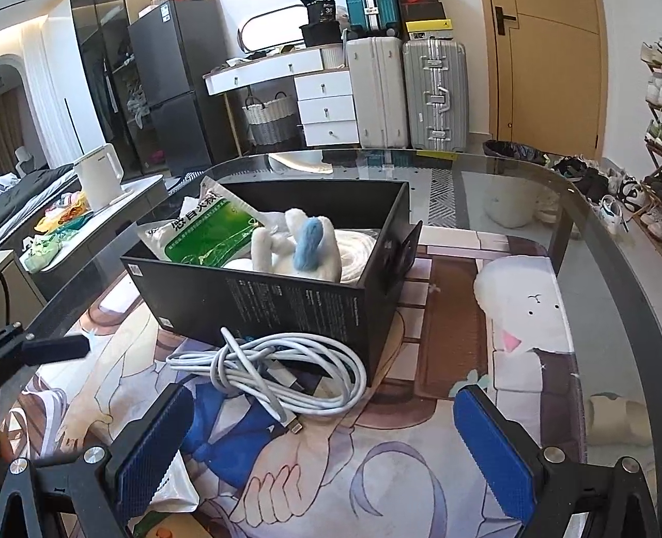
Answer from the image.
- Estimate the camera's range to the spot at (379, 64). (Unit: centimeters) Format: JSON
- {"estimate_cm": 148.5}
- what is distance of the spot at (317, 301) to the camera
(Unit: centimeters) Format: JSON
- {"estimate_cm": 14.1}
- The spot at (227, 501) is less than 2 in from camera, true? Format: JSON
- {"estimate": false}
